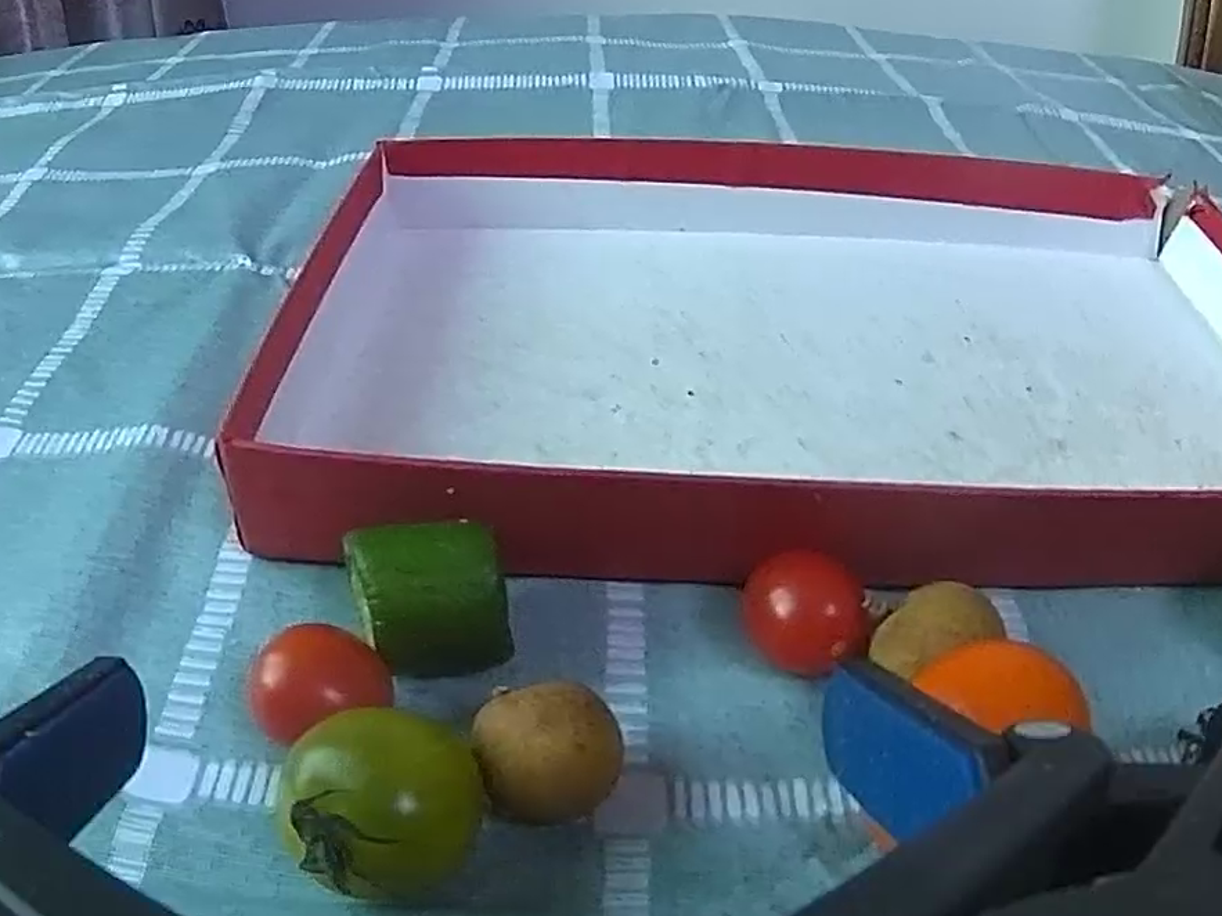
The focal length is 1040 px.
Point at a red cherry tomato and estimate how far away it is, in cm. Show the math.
Location: (310, 674)
Opposite edges: (248, 702), (375, 652)
Size in pixels = √((375 − 248)² + (702 − 652)²) = 136 px
Physical size ≈ 2.6 cm
Depth = focal length × physical size ÷ size in pixels = 1040 × 2.6 ÷ 136 = 19.9 cm
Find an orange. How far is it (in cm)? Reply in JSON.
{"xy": [995, 680], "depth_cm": 14.9}
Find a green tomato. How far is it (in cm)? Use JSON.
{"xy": [379, 799], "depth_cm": 15.3}
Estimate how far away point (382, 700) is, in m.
0.187
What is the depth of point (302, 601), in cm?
22.5
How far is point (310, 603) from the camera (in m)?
0.224
